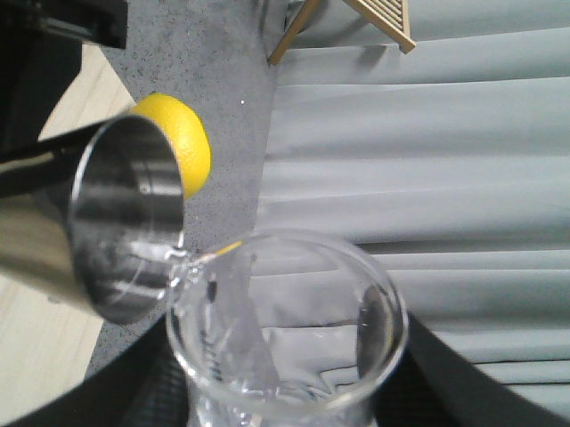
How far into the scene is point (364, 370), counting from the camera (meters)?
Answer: 0.103m
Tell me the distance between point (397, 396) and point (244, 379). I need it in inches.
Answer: 1.9in
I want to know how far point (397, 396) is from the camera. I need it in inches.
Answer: 3.6in
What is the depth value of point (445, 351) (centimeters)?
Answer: 8.4cm
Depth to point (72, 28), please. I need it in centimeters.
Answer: 15.0cm
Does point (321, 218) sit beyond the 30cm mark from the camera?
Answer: yep
